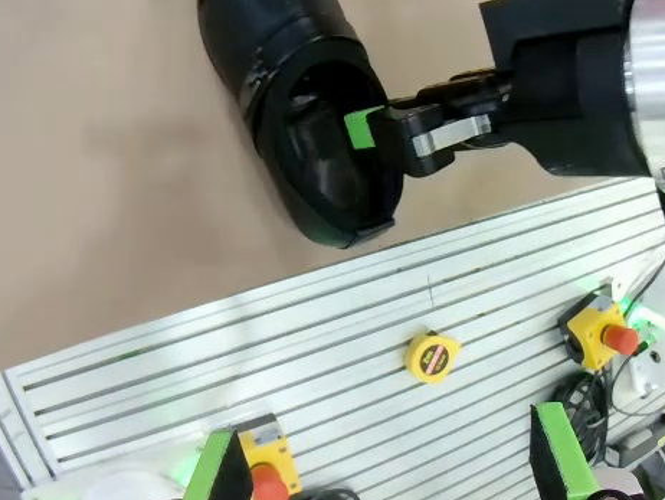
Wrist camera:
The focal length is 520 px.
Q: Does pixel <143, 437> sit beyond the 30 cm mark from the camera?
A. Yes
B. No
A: A
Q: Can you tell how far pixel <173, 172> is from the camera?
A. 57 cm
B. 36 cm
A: B
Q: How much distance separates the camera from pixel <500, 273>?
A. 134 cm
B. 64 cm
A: B
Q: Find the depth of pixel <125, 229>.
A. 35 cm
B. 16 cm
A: A
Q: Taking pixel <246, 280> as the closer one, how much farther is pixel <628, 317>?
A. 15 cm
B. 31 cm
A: B
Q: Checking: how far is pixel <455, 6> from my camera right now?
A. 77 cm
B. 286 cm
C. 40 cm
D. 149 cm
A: C
